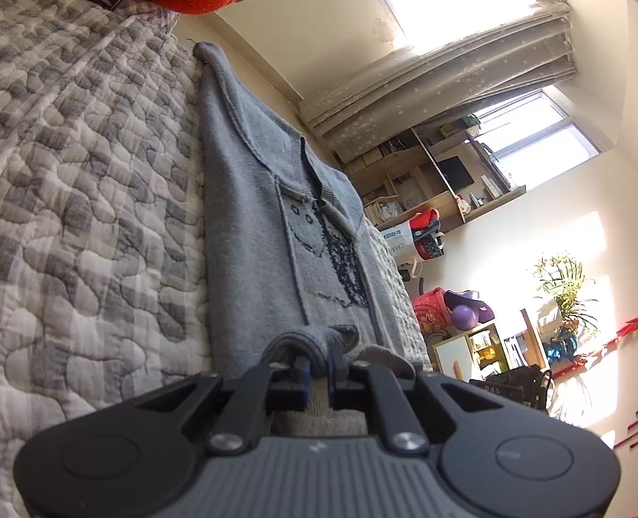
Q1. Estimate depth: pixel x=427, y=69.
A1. 183.0cm or so.

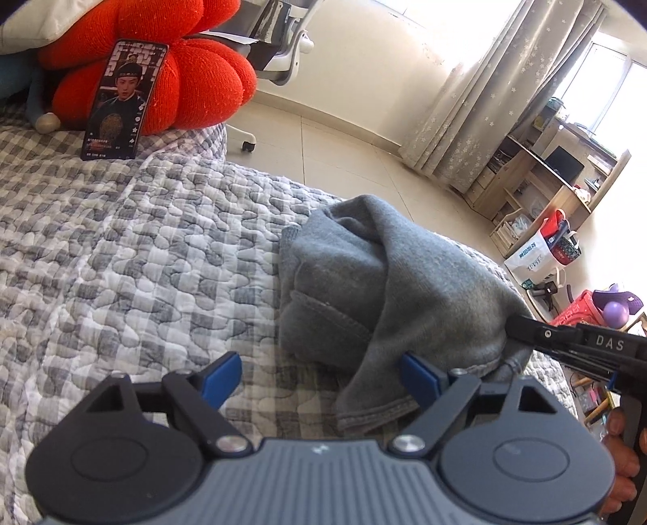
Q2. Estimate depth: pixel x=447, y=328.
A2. 15.4cm or so.

